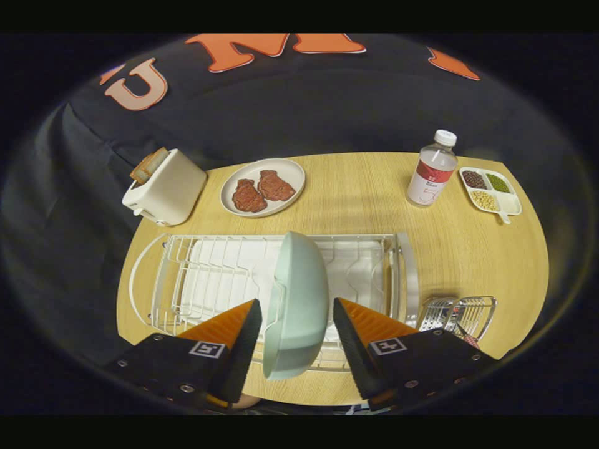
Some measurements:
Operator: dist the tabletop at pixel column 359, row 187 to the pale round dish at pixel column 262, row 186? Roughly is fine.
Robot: about 8 inches
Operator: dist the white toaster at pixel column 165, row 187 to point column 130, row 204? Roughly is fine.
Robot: about 4 inches
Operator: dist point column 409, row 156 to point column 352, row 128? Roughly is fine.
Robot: about 6 inches
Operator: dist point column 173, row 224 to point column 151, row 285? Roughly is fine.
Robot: about 7 inches
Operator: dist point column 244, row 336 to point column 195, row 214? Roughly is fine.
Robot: about 16 inches
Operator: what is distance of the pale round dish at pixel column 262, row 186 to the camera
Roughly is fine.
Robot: about 16 inches
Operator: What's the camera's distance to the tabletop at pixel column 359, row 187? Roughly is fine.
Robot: about 15 inches
